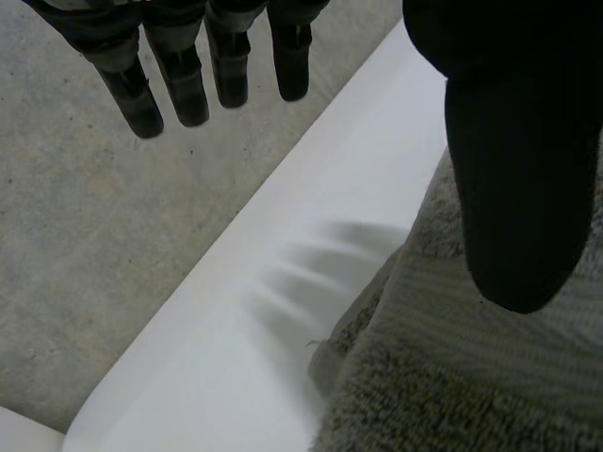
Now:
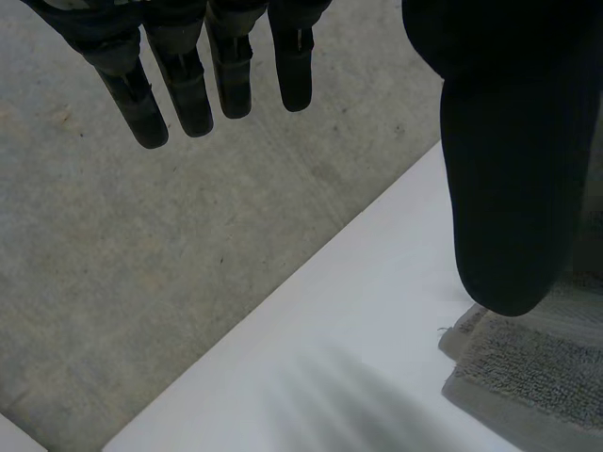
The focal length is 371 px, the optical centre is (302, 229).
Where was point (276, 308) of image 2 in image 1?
[270, 195]
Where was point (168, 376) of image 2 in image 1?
[152, 302]
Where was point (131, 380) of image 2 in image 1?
[106, 314]
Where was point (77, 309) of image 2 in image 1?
[11, 232]
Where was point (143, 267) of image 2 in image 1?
[90, 169]
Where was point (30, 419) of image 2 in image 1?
out of view
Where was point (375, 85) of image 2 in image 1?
out of view
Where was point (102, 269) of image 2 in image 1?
[33, 176]
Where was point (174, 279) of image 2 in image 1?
[135, 180]
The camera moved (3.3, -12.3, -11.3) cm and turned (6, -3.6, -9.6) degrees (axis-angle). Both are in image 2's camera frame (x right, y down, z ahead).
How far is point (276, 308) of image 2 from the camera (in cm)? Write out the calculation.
In image 1: (270, 195)
Lens distortion: small
Corrected for the turn = (270, 195) rotated by (-6, 3.6, 9.6) degrees = (296, 231)
Disparity in y = 231 - 308 = -77 px
Pixels from centre = 231 - 229 = 2 px
Depth = (focal length * move down - pixels from centre * move ahead) / disparity = (371 * (-12.3) - 2 * (-11.3)) / (-77) = (-4563.3 - (-22.6)) / (-77) = -4540.7 / (-77) = 59.0 cm
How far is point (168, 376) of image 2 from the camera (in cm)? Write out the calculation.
In image 1: (152, 302)
Lens distortion: small
Corrected for the turn = (152, 302) rotated by (-6, 3.6, 9.6) degrees = (162, 316)
Disparity in y = 316 - 376 = -60 px
Pixels from centre = 316 - 229 = 87 px
Depth = (focal length * move down - pixels from centre * move ahead) / disparity = (371 * (-12.3) - 87 * (-11.3)) / (-60) = (-4563.3 - (-983.1)) / (-60) = -3580.2 / (-60) = 59.7 cm
